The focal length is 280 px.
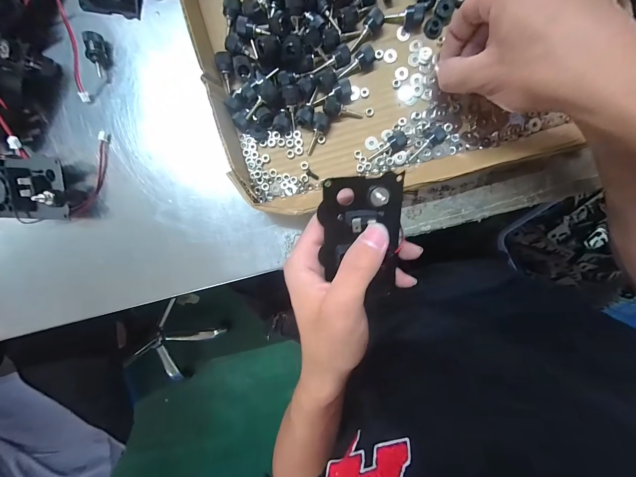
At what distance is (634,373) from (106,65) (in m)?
0.46

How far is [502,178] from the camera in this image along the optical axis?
0.26 metres

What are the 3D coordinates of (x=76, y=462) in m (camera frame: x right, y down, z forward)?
(-0.402, 0.373, 0.458)

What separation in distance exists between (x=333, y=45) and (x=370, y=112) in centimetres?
6.1

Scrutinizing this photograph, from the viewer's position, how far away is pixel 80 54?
23.3cm

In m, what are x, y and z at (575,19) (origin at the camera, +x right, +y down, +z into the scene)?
(0.143, -0.122, 0.153)

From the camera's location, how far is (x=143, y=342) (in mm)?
914

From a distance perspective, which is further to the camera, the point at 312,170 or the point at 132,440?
the point at 132,440

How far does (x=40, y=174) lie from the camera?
235 mm

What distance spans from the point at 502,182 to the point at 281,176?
0.674 feet

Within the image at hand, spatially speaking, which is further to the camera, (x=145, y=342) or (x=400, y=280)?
(x=145, y=342)

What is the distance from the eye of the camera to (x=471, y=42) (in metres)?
0.22

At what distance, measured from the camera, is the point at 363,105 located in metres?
0.25

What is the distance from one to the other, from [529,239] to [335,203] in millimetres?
875

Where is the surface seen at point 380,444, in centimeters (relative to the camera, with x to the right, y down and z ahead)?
(4.8, 15.7, 20.9)

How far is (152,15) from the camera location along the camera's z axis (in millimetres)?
244

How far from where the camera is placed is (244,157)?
250 mm

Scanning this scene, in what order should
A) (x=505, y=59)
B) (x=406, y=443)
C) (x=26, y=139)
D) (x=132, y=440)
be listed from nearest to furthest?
(x=505, y=59) → (x=406, y=443) → (x=26, y=139) → (x=132, y=440)

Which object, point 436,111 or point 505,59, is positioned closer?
point 505,59

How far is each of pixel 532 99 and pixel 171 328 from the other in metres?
1.16

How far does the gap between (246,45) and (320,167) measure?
0.391 feet

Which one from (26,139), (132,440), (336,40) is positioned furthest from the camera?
(132,440)

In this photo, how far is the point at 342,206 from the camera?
181 mm
